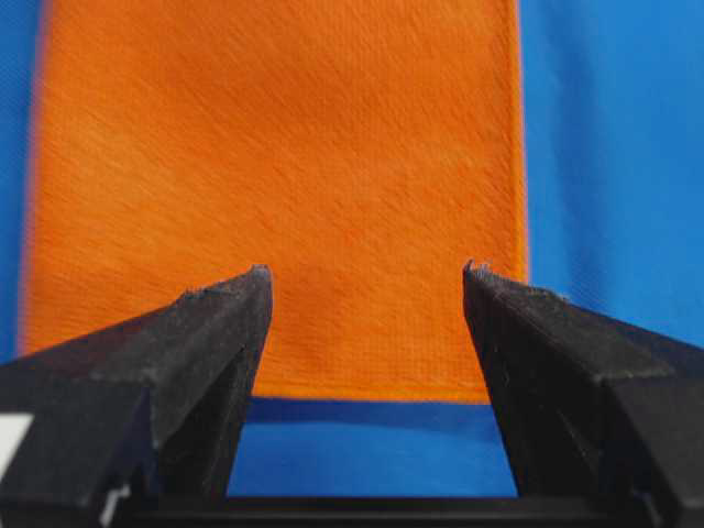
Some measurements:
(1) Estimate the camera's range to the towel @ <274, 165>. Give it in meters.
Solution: Depth: 0.221 m.
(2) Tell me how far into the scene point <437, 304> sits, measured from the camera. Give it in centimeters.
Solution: About 21.3 cm.
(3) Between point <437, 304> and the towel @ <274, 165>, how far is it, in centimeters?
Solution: The distance is about 6.7 cm.
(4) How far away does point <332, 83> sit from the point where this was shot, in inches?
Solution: Its depth is about 9.0 in.
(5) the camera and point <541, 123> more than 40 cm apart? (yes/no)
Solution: no
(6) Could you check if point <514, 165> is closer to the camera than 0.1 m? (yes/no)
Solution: no
